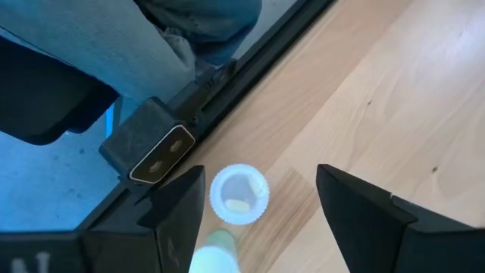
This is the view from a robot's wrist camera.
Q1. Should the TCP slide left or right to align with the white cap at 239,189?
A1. Hmm, left.

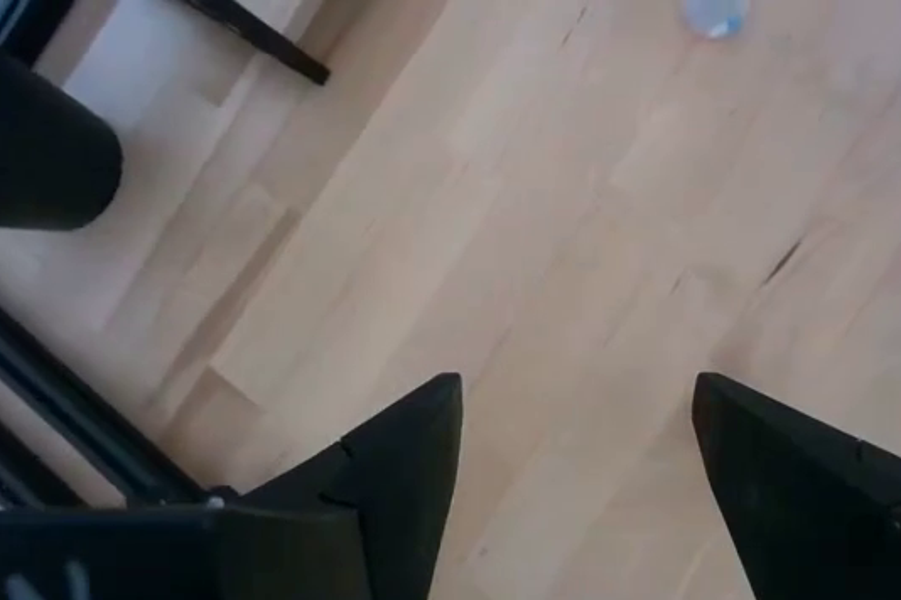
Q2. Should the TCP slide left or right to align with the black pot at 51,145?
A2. Hmm, left.

